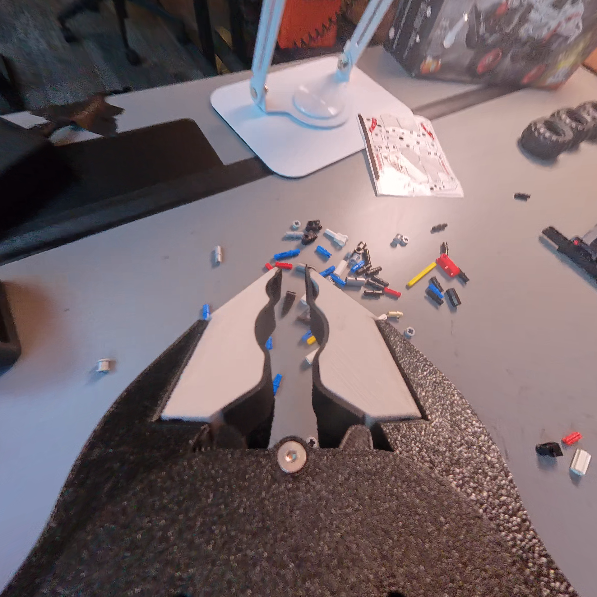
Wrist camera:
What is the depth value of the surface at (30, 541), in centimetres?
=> I'd say 13.6 centimetres.
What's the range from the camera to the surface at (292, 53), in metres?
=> Maybe 1.601 metres.
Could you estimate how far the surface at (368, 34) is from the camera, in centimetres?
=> Its depth is about 29.1 centimetres.
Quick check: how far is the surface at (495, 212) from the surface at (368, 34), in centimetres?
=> 25.3 centimetres
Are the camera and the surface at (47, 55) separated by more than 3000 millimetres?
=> no
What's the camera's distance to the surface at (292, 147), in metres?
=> 0.282 metres.
